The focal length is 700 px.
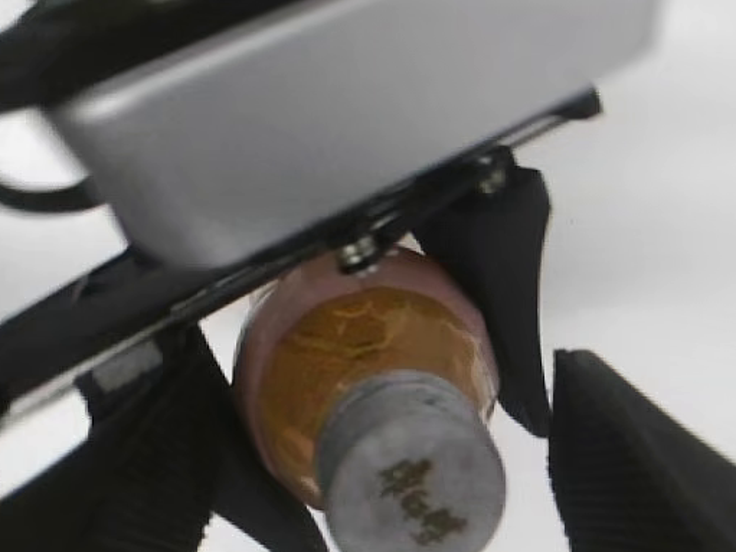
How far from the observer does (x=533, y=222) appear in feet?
0.478

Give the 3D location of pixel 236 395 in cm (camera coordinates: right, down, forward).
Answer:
(-2.6, 2.4, 14.5)

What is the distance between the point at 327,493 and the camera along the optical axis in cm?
10.1

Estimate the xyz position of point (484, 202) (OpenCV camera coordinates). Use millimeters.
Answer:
(24, -15, 144)

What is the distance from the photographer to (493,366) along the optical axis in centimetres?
15.5

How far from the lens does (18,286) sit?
30.6cm

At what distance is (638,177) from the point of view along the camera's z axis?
1.077 feet

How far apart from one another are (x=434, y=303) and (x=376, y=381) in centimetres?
3.1

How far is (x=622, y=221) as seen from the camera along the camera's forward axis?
330 millimetres

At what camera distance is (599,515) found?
0.320 feet

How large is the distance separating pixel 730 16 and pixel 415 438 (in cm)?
31.1

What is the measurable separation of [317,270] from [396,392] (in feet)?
0.140

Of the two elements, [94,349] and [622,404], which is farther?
[94,349]

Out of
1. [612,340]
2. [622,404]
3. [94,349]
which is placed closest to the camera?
[622,404]

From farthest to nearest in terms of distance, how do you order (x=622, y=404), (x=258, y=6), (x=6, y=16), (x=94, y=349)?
(x=6, y=16) > (x=94, y=349) > (x=622, y=404) > (x=258, y=6)

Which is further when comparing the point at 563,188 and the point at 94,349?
the point at 563,188

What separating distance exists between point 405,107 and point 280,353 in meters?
0.078

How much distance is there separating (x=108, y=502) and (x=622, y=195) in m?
0.298

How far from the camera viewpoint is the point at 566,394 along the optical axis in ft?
0.356

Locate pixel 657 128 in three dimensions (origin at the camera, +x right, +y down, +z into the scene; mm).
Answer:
(136, -69, 326)

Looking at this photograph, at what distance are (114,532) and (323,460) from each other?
1.38 inches

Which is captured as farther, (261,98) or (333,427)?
(333,427)

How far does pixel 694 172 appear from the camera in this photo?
0.331 meters
